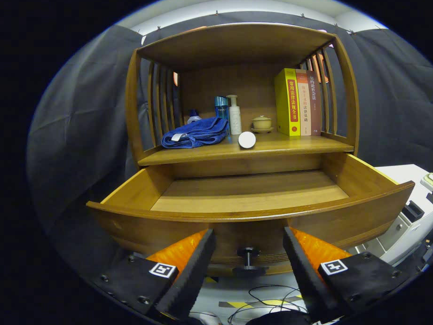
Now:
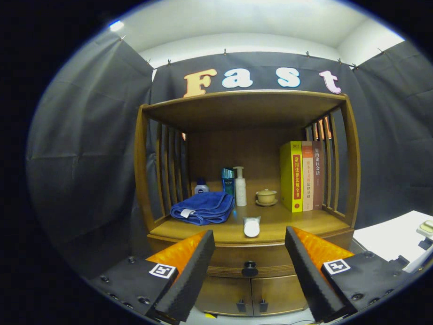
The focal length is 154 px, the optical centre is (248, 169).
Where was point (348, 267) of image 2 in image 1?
on the gripper
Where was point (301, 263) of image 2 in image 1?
on the gripper
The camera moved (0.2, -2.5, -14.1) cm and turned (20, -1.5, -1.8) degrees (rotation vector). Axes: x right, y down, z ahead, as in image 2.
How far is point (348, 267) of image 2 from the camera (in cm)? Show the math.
Same point in image 1: it moves with the camera, so can't triangulate
Depth by eye ≈ 5.5 cm
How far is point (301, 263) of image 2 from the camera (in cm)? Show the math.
Same point in image 1: it moves with the camera, so can't triangulate
Depth by eye ≈ 8.2 cm
